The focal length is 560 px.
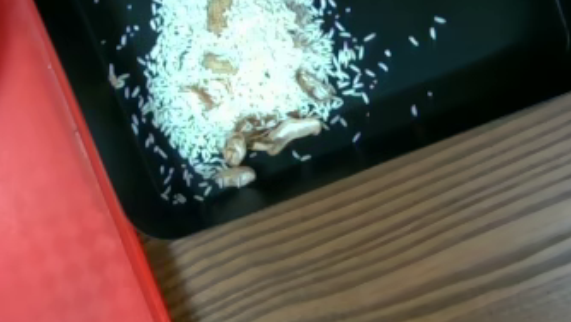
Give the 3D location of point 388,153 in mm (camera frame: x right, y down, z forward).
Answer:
(54, -4, 299)

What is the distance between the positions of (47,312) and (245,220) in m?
0.14

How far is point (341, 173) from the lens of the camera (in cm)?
30.0

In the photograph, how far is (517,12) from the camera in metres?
0.31

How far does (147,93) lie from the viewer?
1.051ft

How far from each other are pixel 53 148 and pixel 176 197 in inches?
3.19

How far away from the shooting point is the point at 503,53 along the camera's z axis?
31.4 centimetres

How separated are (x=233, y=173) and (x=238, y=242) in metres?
0.04

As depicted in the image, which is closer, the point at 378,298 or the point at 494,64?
the point at 494,64

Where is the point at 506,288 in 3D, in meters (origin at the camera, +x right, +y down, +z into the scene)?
(0.129, 0.075, 0.337)

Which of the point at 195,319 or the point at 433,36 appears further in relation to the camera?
the point at 195,319

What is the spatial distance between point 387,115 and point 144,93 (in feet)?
0.46

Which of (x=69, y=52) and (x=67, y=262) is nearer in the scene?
(x=69, y=52)

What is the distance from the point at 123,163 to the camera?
12.27 inches

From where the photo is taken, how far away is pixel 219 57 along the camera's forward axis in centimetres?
31.1

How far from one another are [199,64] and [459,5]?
147 mm

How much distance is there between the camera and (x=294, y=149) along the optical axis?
1.058ft

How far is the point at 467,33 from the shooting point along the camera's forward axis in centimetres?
31.2

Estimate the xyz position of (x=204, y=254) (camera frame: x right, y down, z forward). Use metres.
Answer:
(-0.050, 0.057, 0.337)

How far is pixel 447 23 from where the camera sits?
1.021 feet

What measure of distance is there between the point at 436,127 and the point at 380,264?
0.09 meters
